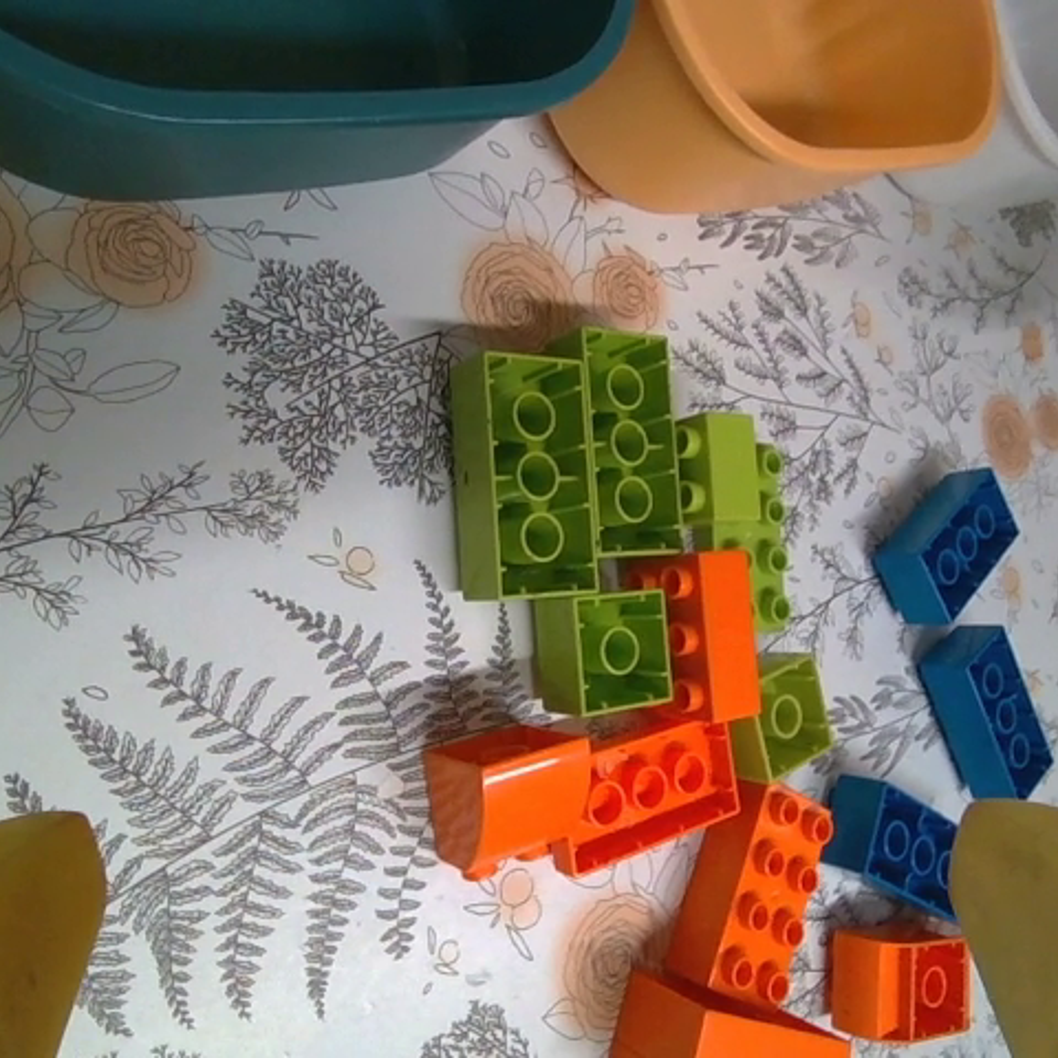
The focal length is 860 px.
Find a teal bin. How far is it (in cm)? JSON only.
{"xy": [93, 98], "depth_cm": 13.2}
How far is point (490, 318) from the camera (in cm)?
24.7
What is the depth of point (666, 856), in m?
0.26
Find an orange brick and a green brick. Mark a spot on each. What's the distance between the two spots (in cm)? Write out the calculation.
Orange brick: at (739, 931), depth ≈ 25.0 cm
Green brick: at (602, 644), depth ≈ 23.1 cm
Difference in the image plane ≈ 9.7 cm
Depth difference = 25.0 - 23.1 = 1.9 cm
Distance = √(difference in the image plane² + depth difference²) = √(9.7² + 1.9²) = 9.9 cm
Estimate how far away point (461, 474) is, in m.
0.23
